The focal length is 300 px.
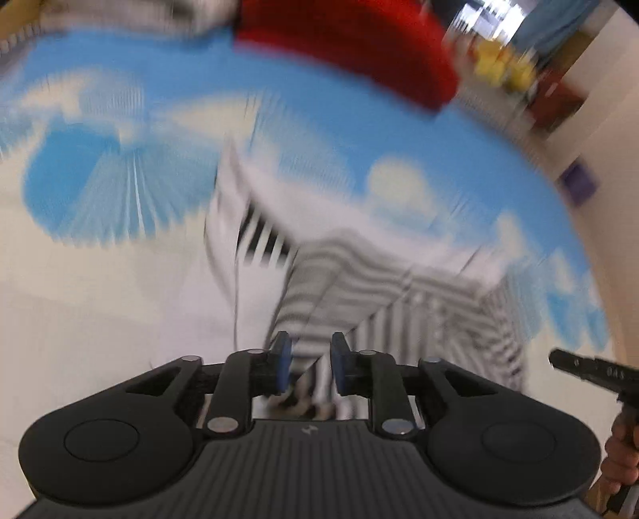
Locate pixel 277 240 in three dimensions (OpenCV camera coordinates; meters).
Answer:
(-0.036, -0.026, 0.295)

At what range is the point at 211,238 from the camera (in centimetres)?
26.9

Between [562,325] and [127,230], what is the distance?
0.790 m

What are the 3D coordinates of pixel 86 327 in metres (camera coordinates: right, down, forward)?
(-0.182, 0.049, 0.184)

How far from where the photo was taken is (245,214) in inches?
11.60

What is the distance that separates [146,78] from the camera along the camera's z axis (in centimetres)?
35.0

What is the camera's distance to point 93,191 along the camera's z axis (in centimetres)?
23.5

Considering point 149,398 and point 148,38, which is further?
point 148,38

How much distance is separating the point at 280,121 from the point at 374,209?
19.1 centimetres

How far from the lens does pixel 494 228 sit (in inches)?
20.56

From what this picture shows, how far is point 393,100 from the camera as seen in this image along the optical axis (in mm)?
644

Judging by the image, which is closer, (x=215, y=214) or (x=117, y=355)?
(x=117, y=355)

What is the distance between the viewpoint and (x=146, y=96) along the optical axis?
1.078ft

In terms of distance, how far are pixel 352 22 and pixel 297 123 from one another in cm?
32.2

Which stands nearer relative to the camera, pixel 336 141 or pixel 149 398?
pixel 149 398

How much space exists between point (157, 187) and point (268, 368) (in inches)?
9.99

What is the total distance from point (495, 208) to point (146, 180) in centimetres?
66.2

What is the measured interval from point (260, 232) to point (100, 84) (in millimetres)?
379

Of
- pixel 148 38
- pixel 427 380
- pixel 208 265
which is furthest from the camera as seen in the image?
pixel 148 38

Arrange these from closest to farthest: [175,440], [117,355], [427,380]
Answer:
[175,440] < [427,380] < [117,355]

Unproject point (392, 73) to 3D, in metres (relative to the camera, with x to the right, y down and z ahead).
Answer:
(0.192, -0.470, 0.593)

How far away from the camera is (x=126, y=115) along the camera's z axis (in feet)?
0.968

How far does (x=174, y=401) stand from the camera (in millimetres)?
65
